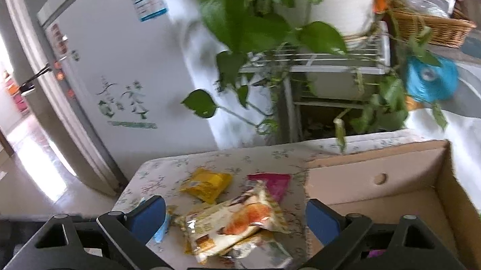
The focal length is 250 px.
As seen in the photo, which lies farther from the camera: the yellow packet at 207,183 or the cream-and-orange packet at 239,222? The yellow packet
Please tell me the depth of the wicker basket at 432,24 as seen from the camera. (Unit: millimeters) 303 millimeters
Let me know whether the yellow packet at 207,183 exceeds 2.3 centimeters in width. Yes
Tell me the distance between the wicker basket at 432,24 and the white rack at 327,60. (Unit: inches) 9.3 inches
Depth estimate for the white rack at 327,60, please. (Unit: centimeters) 33.5 centimeters
